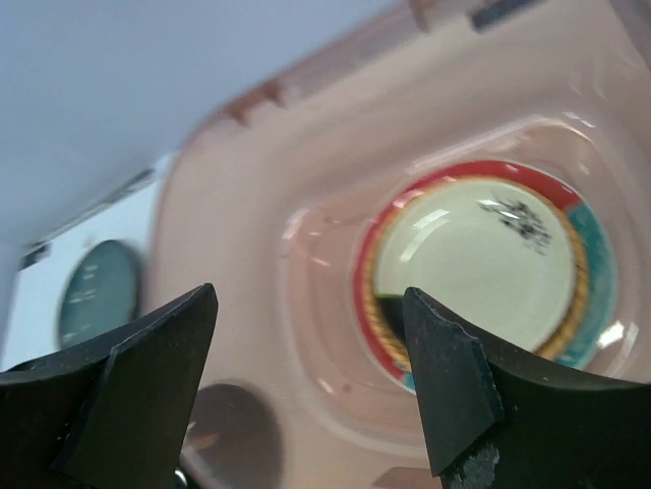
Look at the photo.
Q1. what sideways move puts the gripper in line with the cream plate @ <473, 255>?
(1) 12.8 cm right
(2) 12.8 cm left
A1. (1)

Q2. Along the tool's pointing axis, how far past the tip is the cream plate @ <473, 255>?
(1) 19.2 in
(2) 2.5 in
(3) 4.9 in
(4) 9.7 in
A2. (3)

